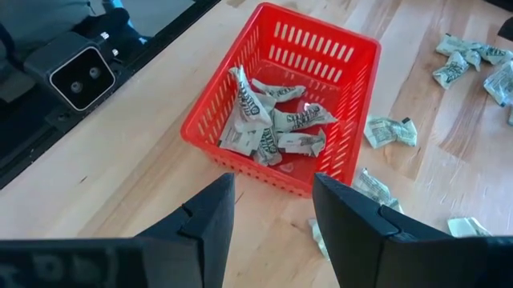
The packet @ (289, 121) closer than 6 cm to the fingertips?
no
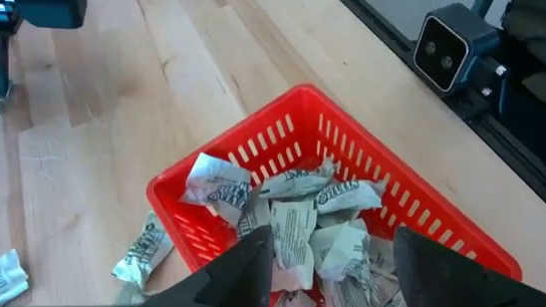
The packet @ (4, 277) closer than 50 cm to the fingertips?
yes
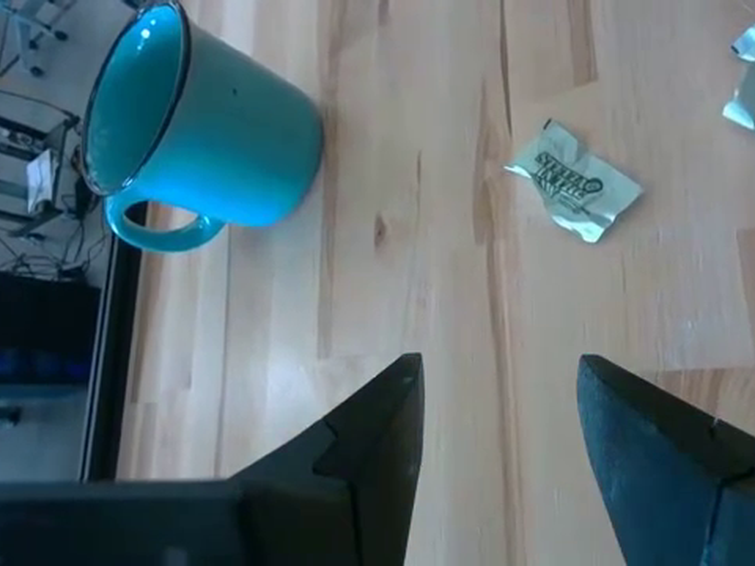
The crinkled packet @ (585, 189) closer than 6.3 cm to the fingertips?
no
